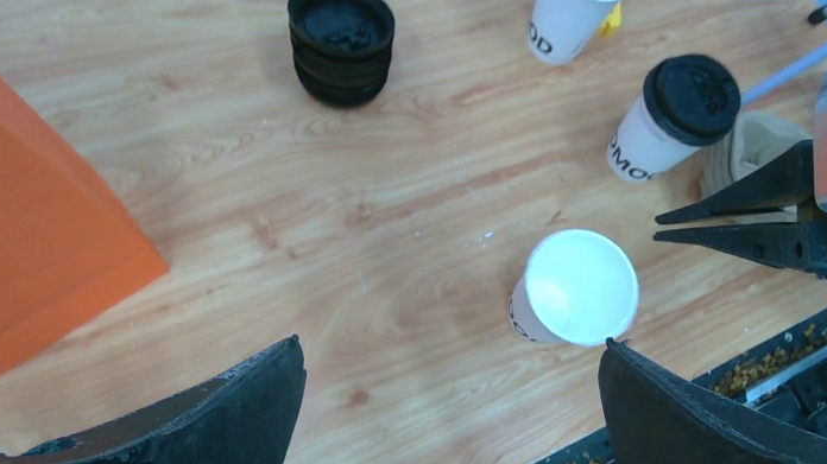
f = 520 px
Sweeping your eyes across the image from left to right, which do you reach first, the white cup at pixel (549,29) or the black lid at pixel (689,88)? the white cup
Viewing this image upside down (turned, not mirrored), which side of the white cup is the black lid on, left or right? left
